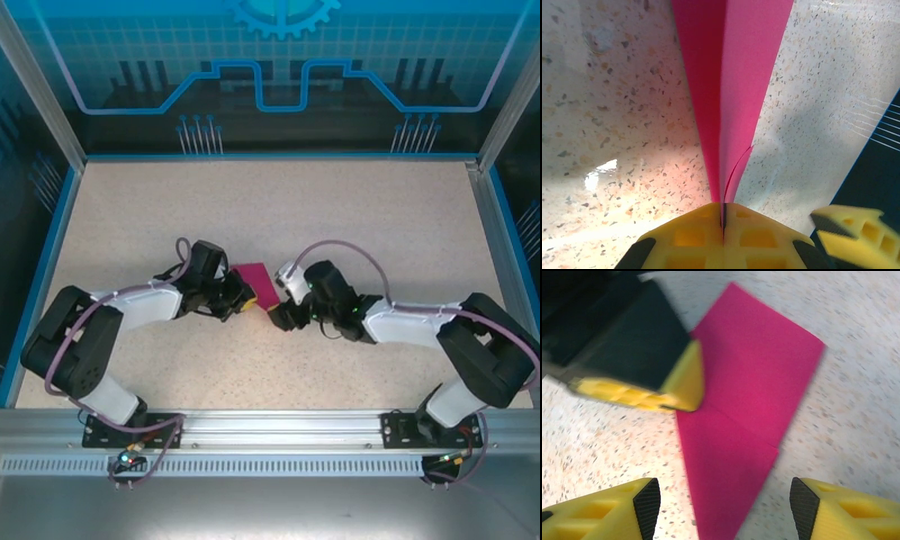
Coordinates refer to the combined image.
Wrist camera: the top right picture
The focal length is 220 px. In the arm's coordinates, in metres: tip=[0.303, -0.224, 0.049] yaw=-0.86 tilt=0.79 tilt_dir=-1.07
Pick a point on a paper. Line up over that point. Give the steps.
Paper: at (732, 84)
Spot straight below the gripper: (673, 168)
Error right in the picture: about 0.035 m
Error up in the picture: about 0.040 m
Picture right, in the arm's axes = (cos(yaw), sin(yaw)) = (cos(-0.86), sin(-0.86)) = (0.652, -0.758)
Picture up, in the arm's axes = (-sin(yaw), cos(yaw)) = (0.758, 0.652)
Move = error right * picture right + error up * picture up = 0.035 * (0.652, -0.758) + 0.040 * (0.758, 0.652) = (0.053, 0.000) m
New position = tip + move = (0.303, -0.224) + (0.053, 0.000) = (0.356, -0.224) m
Length of the move = sqrt(0.053^2 + 0.000^2) = 0.053 m
Lined up to begin with (within 0.02 m)? 0.053 >= 0.02, so no
